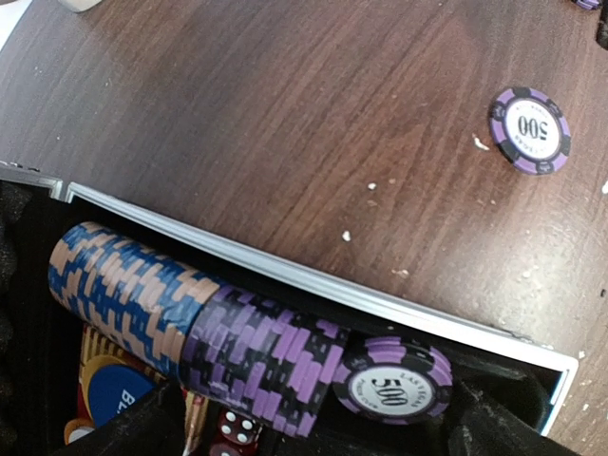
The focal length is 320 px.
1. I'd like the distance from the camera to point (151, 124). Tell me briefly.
Roughly 14.1 centimetres from the viewpoint.
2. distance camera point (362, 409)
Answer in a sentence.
That's 9.9 centimetres.
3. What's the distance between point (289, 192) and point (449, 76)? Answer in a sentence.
It's about 8.6 centimetres.
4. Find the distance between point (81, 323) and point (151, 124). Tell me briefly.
About 10.2 centimetres apart.
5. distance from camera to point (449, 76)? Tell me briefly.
About 11.7 centimetres from the camera.
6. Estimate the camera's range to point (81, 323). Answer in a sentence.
It's roughly 11.7 centimetres from the lens.
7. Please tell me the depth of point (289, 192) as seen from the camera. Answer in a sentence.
It's about 12.6 centimetres away.
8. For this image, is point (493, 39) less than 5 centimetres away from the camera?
No.
